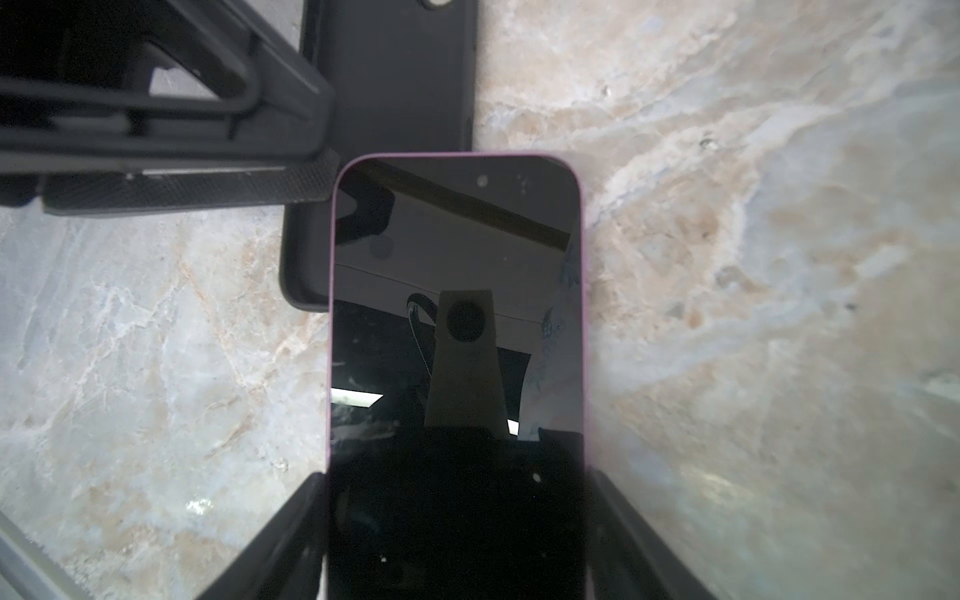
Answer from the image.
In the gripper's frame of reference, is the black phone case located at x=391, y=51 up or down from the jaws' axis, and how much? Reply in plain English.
The gripper's vertical error to the black phone case located at x=391, y=51, expressed in its own frame, is 11.0 centimeters up.
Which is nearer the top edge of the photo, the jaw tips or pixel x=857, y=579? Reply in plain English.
The jaw tips are nearer the top of the photo than pixel x=857, y=579.
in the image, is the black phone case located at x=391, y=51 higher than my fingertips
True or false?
True.
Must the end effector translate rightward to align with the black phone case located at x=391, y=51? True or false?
false
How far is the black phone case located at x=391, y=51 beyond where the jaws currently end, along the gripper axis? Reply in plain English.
The axial distance from the jaws to the black phone case located at x=391, y=51 is 9.8 centimeters.
